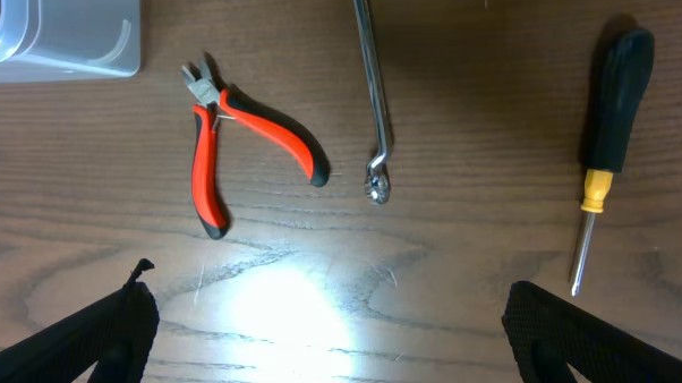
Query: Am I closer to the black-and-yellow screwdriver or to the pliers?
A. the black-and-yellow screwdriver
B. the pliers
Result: B
